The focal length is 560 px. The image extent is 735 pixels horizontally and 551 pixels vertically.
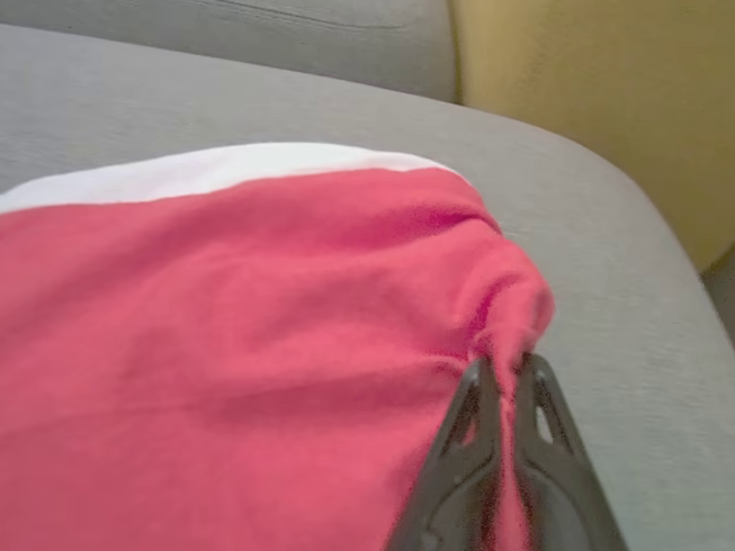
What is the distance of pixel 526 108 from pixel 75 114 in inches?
11.35

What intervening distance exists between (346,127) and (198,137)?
7.0cm

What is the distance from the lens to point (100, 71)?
28.8 centimetres

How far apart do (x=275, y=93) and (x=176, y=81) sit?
0.04 meters

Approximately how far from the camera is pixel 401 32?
450mm

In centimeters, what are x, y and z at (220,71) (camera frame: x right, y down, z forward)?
(-7.0, -10.1, 31.0)

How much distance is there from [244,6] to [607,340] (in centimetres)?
33.9

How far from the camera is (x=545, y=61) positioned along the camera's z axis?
0.39 m

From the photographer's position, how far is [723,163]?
414 mm

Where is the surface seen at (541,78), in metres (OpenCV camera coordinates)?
(0.125, -0.144, 0.399)

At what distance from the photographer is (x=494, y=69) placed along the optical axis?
43.9 centimetres

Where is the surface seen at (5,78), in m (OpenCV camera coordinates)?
(-0.145, -0.080, 0.269)

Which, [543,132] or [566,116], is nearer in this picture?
[543,132]

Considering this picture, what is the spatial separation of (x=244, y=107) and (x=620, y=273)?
19.7cm

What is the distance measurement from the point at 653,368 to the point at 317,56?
1.077 ft

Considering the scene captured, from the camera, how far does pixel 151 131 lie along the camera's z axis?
25.9cm

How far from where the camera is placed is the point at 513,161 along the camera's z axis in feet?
1.01

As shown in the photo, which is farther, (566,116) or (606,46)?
(566,116)

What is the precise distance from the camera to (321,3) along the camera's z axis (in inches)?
17.04

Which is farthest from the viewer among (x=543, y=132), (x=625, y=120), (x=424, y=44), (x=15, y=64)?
(x=424, y=44)

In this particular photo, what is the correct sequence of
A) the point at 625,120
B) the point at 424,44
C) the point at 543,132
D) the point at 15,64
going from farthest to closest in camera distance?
the point at 424,44 > the point at 625,120 > the point at 543,132 > the point at 15,64

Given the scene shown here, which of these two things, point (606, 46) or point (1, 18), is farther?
point (1, 18)

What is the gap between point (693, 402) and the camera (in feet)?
0.69
